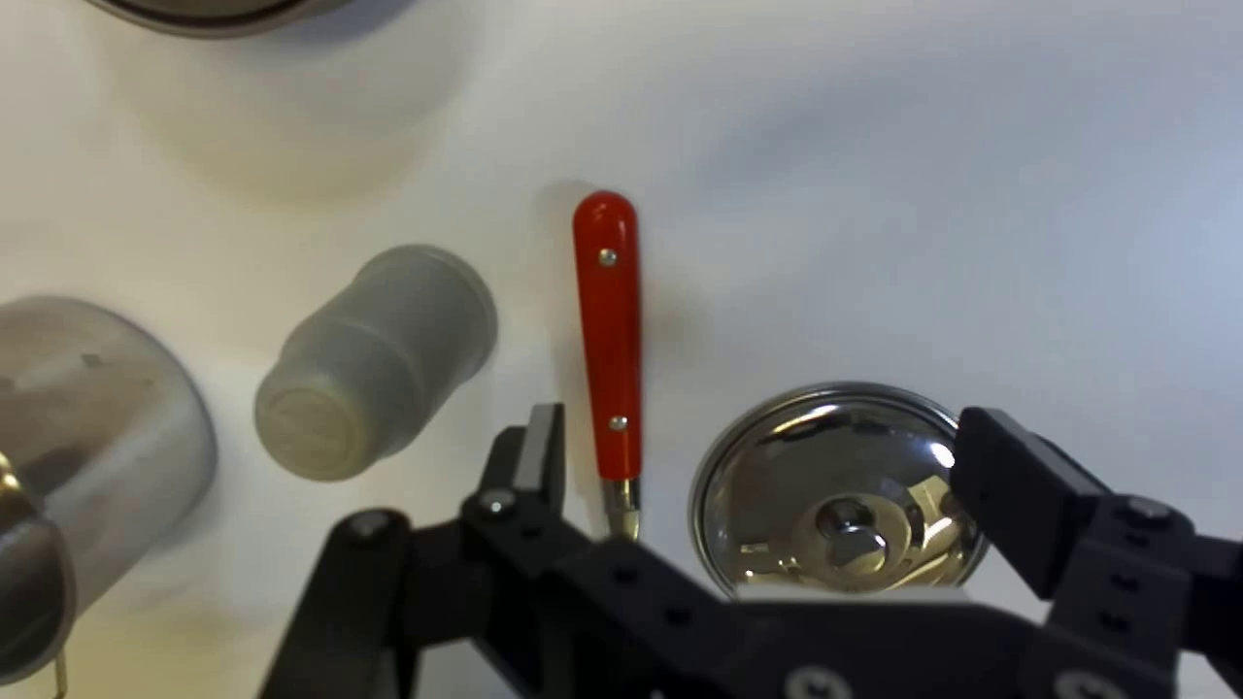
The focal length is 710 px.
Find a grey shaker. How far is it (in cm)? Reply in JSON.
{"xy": [379, 358], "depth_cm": 16.5}
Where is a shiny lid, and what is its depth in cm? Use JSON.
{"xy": [825, 476], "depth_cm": 21.6}
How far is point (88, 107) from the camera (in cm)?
20.8
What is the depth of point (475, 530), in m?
0.109
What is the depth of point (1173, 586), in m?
0.091
